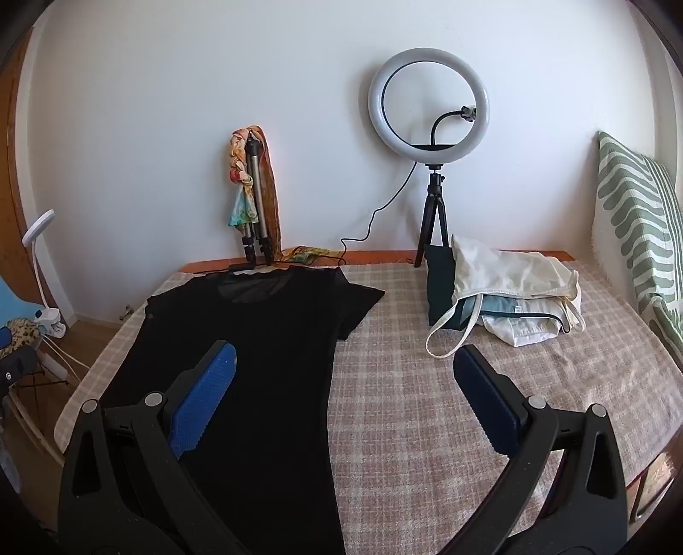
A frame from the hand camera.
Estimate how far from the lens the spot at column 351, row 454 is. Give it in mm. Its depth is about 221 mm.
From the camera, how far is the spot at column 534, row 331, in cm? It's 32.4 cm away.
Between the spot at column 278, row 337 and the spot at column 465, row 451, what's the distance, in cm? Just about 30.3 cm.
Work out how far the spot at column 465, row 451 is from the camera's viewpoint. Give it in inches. 8.0 in.
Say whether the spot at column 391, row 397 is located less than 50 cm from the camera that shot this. yes
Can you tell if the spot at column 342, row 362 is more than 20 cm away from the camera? yes
